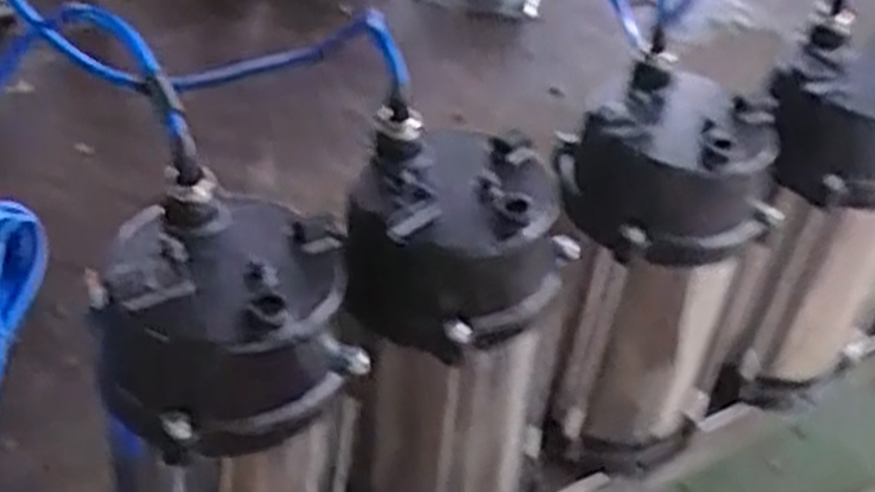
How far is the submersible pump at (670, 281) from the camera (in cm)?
70.9
